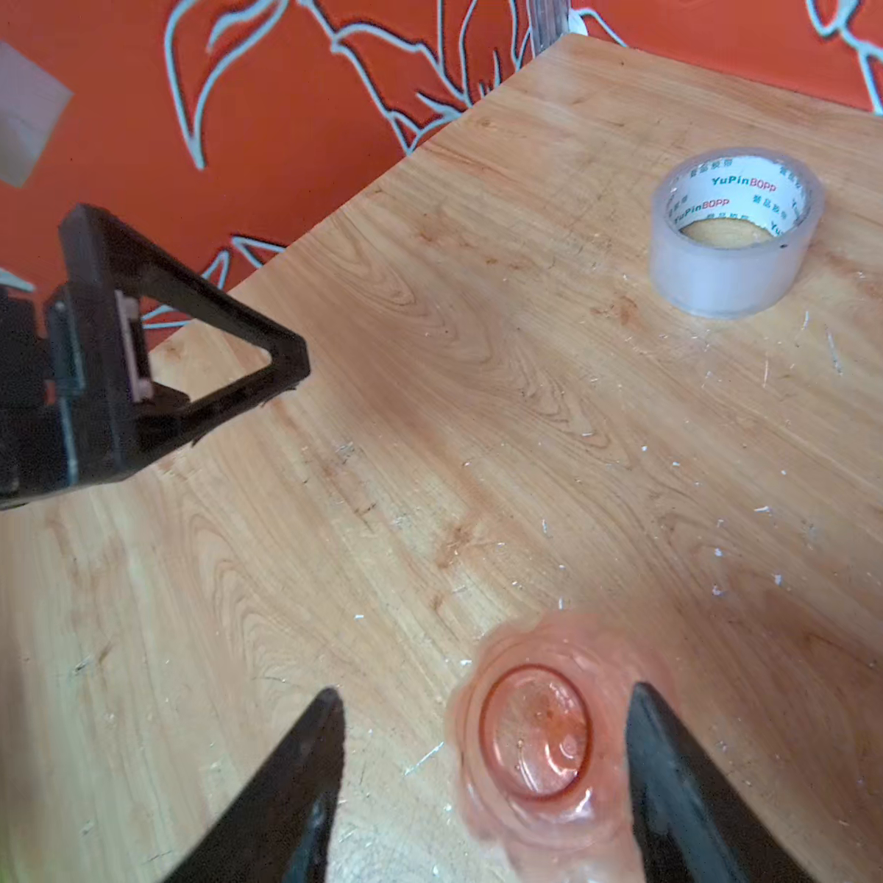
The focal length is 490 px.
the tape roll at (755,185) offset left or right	right: 0.170 m
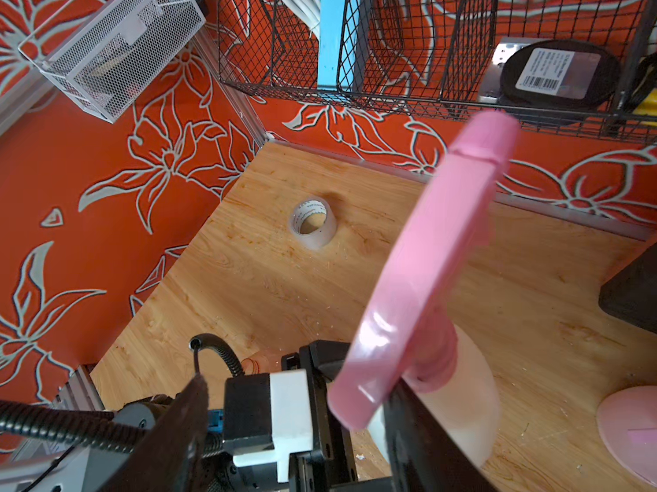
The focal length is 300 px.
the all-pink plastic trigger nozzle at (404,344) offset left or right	right: 0.027 m
